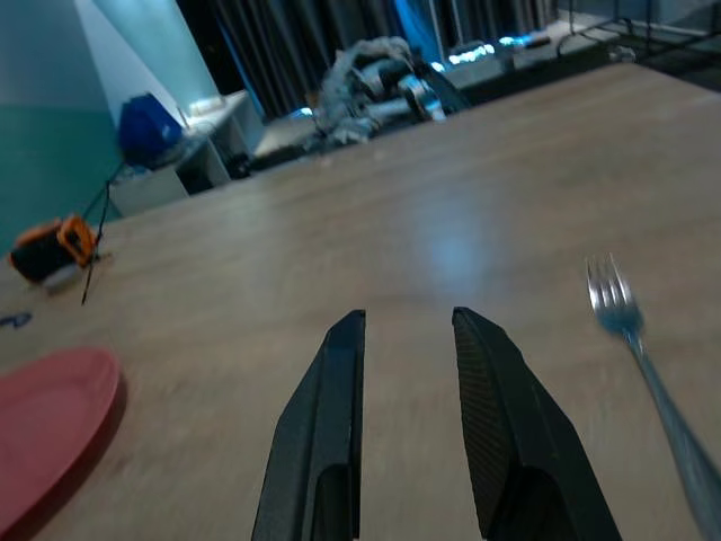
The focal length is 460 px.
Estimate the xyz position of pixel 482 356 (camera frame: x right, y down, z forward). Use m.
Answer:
(0.022, 0.018, 0.086)

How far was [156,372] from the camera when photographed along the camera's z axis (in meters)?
0.350

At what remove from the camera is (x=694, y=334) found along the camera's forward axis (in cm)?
22.3

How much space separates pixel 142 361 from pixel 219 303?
0.077 meters

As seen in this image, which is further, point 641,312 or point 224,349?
point 224,349

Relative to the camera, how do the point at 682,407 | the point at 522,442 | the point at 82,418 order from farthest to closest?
the point at 82,418
the point at 682,407
the point at 522,442

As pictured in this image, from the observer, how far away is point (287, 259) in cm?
44.1

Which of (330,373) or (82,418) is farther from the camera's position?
(82,418)

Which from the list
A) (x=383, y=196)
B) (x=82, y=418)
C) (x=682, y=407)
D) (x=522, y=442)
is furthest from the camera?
(x=383, y=196)

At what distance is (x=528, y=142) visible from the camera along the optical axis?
48.2 centimetres

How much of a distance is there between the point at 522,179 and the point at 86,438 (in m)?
0.393

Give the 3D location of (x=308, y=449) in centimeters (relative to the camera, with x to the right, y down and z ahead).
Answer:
(-0.8, 2.8, 6.8)

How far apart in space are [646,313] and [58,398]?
402mm

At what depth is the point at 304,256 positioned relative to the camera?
43.6 cm

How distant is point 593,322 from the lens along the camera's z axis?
0.815 ft

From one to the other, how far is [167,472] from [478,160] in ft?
1.294

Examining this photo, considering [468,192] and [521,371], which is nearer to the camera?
[521,371]

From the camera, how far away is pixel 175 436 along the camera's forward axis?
28.5 cm

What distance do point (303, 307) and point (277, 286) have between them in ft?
0.167

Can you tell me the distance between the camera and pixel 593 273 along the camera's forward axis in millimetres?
281

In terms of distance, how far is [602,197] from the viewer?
35.0 cm

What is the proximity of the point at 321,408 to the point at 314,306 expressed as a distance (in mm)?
286

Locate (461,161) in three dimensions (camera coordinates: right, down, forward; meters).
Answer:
(0.106, -0.108, 0.497)
